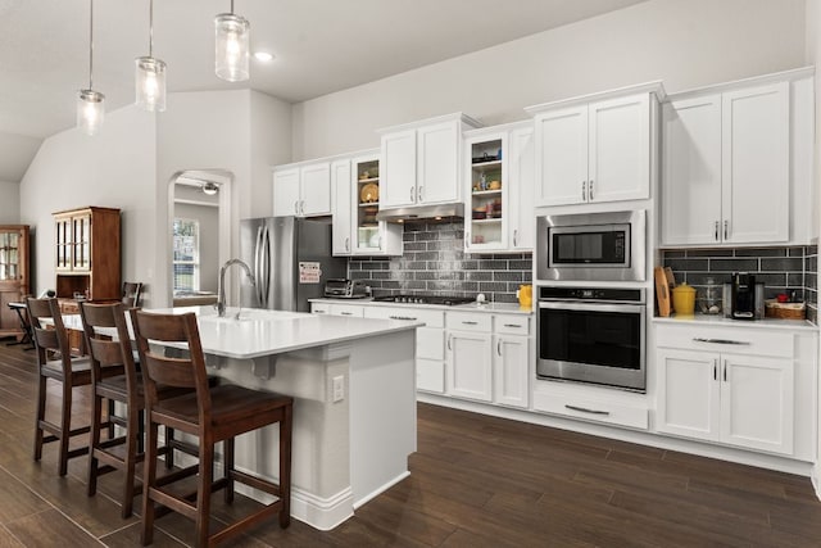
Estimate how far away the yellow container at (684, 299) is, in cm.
351.6
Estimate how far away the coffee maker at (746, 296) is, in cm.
315.8
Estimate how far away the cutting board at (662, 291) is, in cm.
339.3
